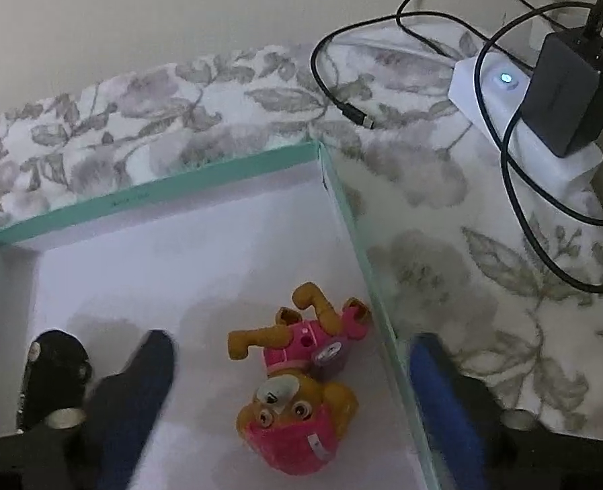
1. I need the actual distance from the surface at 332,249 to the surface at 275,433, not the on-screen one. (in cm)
roughly 10.5 centimeters
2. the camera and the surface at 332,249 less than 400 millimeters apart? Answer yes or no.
yes
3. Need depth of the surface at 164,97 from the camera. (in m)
roughly 0.309 meters
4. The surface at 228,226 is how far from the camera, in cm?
roughly 22.9 centimeters
